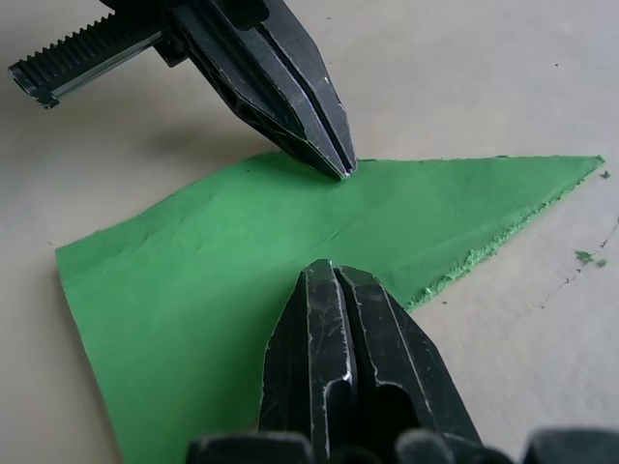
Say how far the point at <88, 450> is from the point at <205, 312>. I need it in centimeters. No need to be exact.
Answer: Looks like 4 centimeters.
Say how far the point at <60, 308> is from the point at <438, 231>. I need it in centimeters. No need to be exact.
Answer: Looks like 12 centimeters.
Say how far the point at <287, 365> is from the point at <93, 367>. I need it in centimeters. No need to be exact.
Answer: Looks like 7 centimeters.
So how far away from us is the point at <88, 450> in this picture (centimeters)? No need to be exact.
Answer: It's 9 centimeters away.
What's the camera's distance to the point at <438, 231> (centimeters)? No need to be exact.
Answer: Somewhere near 11 centimeters.
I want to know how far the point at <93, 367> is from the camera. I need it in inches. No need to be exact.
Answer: I'd say 4 inches.
